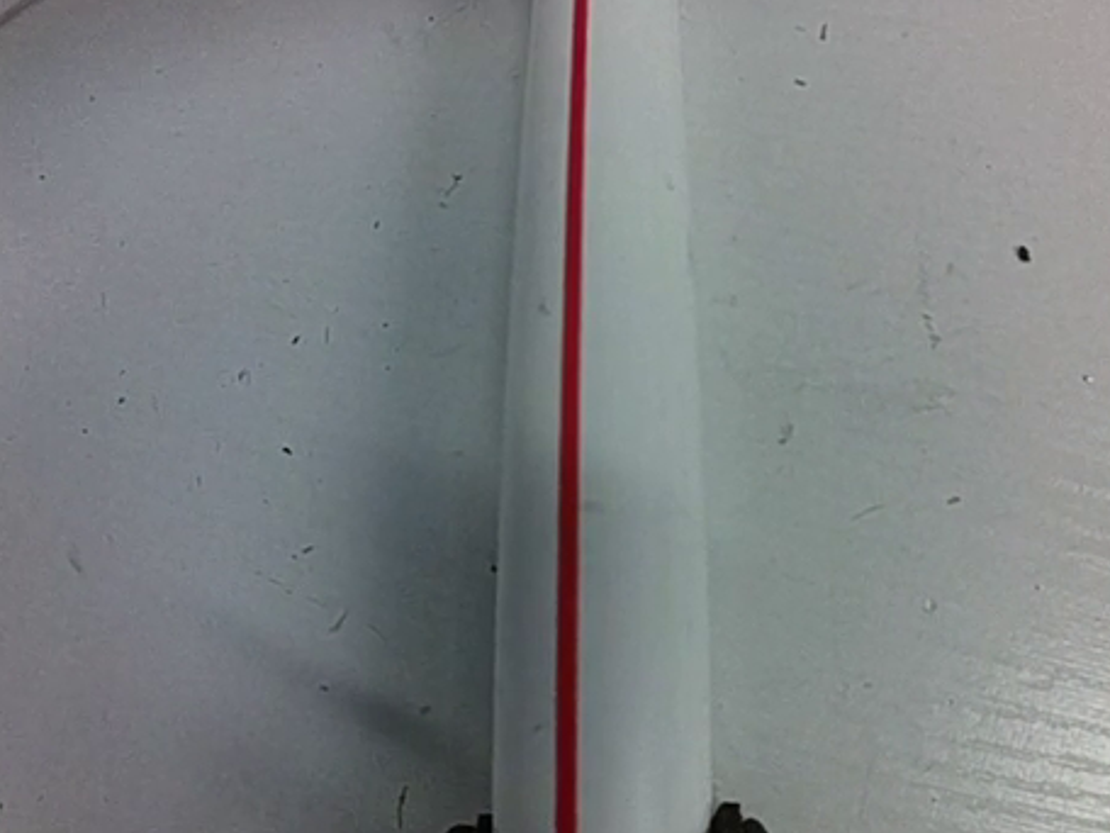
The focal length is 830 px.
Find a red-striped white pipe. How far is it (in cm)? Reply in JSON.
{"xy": [600, 629], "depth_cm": 9.6}
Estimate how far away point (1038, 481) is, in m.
0.099
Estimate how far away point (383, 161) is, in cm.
15.3
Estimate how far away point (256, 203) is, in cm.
16.1
